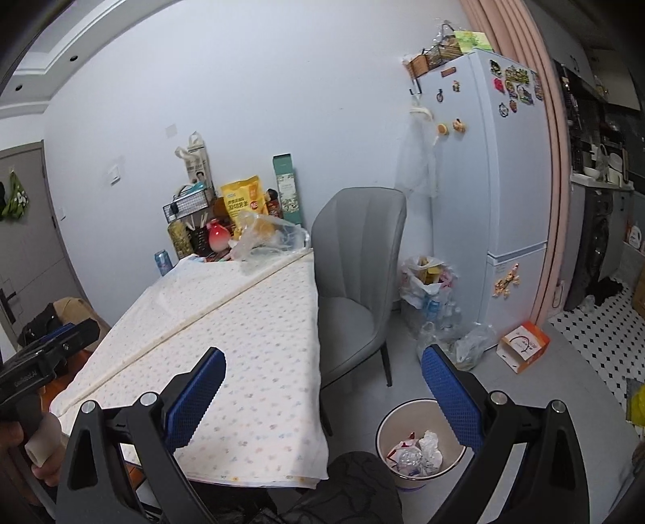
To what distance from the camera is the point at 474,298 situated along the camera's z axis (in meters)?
1.049

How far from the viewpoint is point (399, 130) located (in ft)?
3.602

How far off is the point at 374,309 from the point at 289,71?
1.220 m

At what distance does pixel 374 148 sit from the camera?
1138 mm

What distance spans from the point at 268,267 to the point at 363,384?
79.6 centimetres

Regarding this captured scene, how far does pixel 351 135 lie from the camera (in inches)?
43.50

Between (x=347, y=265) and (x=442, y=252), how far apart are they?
2.067ft

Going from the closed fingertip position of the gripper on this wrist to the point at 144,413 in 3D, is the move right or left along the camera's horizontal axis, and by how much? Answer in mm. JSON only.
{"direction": "left", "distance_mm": 59}

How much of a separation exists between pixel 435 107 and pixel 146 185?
1.587 m

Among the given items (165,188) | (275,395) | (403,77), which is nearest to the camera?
(275,395)

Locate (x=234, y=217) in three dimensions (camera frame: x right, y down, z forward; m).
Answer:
(-0.390, -0.260, 1.021)

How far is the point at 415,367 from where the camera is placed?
116.7 cm

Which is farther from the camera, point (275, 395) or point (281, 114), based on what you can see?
point (281, 114)

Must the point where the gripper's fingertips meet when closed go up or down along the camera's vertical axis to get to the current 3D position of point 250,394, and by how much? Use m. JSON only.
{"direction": "down", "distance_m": 0.149}

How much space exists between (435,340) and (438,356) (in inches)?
42.11

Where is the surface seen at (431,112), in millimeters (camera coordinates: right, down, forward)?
(526, -793, 921)

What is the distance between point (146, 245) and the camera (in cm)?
123.8

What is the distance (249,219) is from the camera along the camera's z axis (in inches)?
26.42

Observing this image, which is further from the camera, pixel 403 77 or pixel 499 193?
pixel 403 77

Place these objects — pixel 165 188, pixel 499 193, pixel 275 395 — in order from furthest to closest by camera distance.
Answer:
pixel 165 188 > pixel 499 193 > pixel 275 395

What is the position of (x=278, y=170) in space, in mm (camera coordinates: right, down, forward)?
(-210, -505, 1090)

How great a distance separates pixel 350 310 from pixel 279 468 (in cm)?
79.3

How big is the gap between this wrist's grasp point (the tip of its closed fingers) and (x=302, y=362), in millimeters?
290

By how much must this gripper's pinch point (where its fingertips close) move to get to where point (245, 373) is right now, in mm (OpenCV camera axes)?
(-134, 131, 260)

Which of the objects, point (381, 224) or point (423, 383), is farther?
point (423, 383)

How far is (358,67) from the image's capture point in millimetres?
936

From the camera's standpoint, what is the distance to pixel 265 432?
11.13 inches
